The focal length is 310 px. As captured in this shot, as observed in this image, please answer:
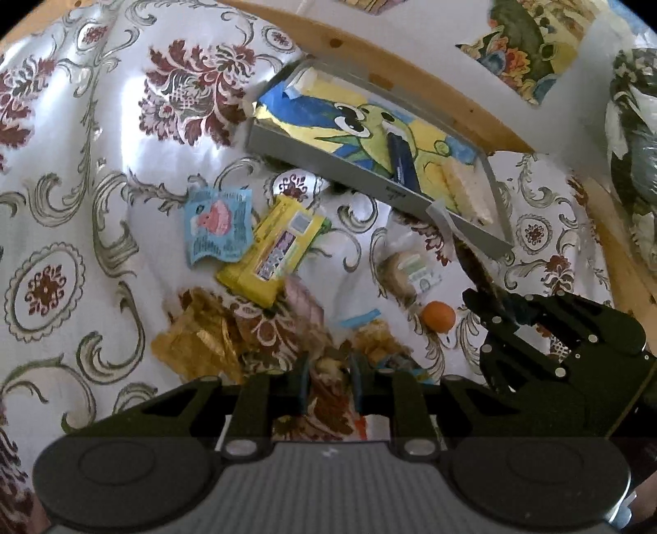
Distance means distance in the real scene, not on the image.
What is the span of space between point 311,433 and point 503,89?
28.06 inches

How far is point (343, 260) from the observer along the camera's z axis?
0.294 meters

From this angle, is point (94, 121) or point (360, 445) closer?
point (360, 445)

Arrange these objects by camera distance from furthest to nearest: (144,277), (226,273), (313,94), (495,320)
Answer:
(313,94)
(226,273)
(495,320)
(144,277)

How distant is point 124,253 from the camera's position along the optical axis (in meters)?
0.169

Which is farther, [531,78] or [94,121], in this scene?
[531,78]

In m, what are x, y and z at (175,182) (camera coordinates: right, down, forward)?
(-0.149, -0.098, 0.252)

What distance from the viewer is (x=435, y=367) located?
27.6 centimetres

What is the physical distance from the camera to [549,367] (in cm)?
13.9

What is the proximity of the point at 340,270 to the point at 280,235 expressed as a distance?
2.64 inches

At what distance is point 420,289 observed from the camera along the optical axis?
1.005ft

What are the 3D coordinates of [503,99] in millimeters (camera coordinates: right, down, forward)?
(378, -407, 496)

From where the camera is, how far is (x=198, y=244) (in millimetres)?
232

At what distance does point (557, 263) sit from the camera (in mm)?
323

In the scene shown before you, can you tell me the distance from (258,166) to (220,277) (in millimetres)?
153

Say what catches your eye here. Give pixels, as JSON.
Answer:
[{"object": "damask tablecloth", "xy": [82, 123]}, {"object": "glossy wrapped snack", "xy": [329, 366]}]

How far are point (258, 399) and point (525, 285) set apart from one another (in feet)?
1.271

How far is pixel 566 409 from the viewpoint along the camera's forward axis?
11.7 centimetres
